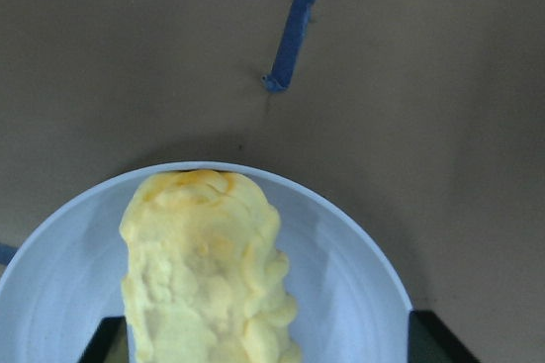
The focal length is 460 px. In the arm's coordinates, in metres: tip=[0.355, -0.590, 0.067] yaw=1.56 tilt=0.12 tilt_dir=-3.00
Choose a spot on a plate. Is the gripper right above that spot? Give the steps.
Plate: at (60, 285)
Spot straight below the gripper: (262, 306)
Error right in the picture ≈ -0.094 m
Error up in the picture ≈ -0.002 m
Picture right, in the arm's axes = (cos(yaw), sin(yaw)) = (cos(1.56), sin(1.56)) = (0.011, 1.000)
Picture up, in the arm's axes = (-sin(yaw), cos(yaw)) = (-1.000, 0.011)
Move = error right · picture right + error up · picture up = -0.094 · (0.011, 1.000) + (-0.002) · (-1.000, 0.011) = (0.001, -0.094) m
Target = tip + move = (0.355, -0.590) + (0.001, -0.094) = (0.356, -0.684) m
Distance to move = √(0.001² + (-0.094)²) = 0.094 m
Lined up (within 0.02 m)? 0.094 ≥ 0.02, so no
